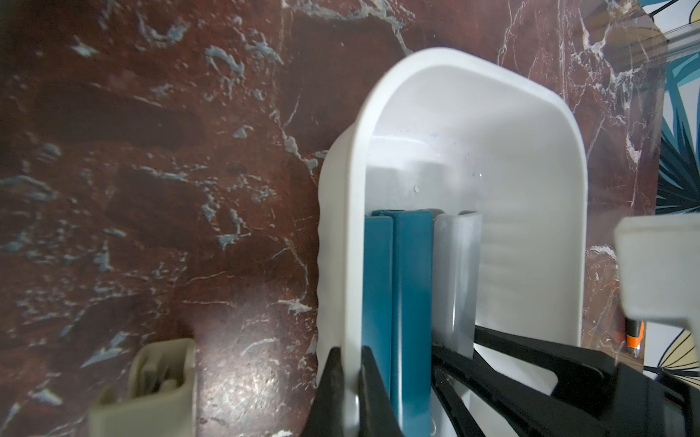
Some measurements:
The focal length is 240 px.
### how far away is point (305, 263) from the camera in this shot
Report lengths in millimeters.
138 mm

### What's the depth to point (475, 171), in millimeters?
189 mm

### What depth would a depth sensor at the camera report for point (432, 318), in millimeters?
141 mm

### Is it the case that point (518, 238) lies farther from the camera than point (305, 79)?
yep

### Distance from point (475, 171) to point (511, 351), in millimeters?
117 mm

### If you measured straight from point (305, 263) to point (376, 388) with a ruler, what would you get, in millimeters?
77 mm

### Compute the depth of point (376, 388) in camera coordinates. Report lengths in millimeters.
72 mm

